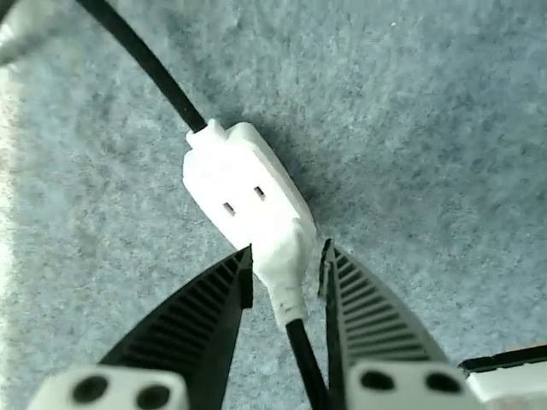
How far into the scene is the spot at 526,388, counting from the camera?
223 millimetres.
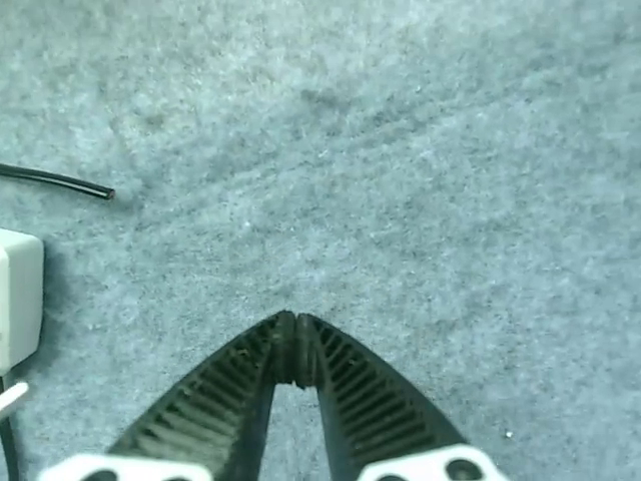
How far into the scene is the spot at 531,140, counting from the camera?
156 millimetres.
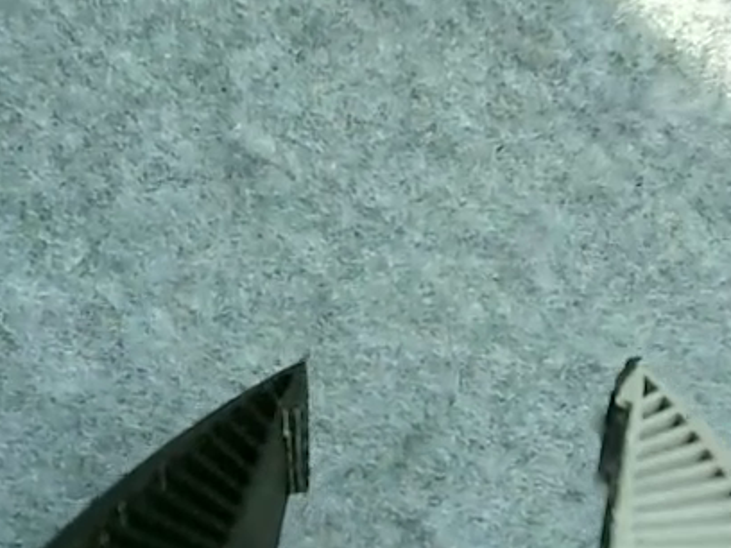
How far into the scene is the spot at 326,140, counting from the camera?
167 millimetres.
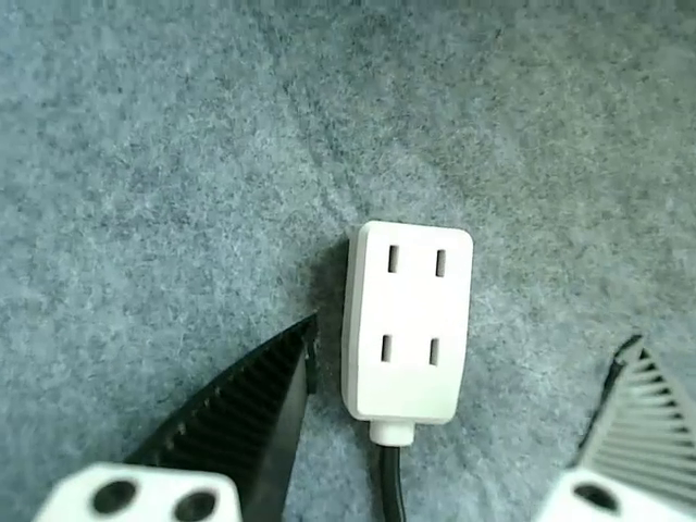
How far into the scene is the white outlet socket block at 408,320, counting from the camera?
119 millimetres.
